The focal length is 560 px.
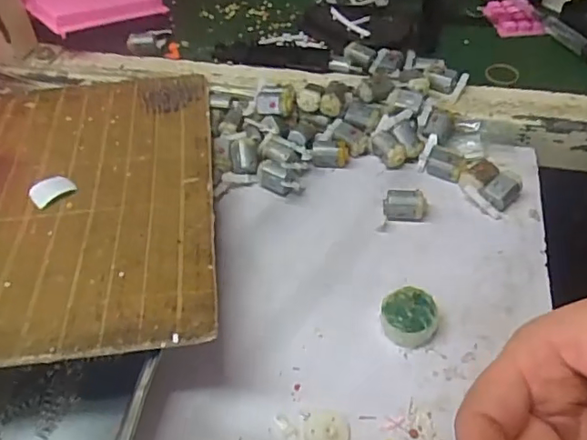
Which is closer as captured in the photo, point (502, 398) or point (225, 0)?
point (502, 398)

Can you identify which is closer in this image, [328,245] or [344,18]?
[328,245]

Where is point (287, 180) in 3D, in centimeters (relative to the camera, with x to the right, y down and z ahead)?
(-0.5, -2.9, 41.5)

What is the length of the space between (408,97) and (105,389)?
0.309 m

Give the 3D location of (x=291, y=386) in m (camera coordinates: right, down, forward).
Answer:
(-0.001, 0.095, 0.323)

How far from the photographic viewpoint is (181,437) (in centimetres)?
30.5

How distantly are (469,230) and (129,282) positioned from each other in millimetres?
232

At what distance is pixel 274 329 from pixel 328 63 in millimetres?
269

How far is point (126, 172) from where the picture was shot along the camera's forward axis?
404 millimetres

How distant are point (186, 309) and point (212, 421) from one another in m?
0.066

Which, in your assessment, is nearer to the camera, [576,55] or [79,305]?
[79,305]

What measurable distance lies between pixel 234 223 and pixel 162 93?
0.461 ft

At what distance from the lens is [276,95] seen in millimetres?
448

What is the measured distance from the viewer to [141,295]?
1.005 ft

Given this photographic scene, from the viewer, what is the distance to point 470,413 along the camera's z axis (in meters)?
0.213

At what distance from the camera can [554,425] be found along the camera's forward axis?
219 mm

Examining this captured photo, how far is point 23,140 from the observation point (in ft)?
1.402

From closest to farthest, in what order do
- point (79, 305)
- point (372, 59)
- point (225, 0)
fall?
point (79, 305) → point (372, 59) → point (225, 0)

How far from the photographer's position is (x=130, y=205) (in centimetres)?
37.4

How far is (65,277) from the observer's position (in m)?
0.320

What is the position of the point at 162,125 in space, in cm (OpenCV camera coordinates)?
(-10.3, -7.5, 44.0)

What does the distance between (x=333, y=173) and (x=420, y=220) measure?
0.079 m

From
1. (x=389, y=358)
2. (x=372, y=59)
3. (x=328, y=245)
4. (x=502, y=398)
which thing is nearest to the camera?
(x=502, y=398)
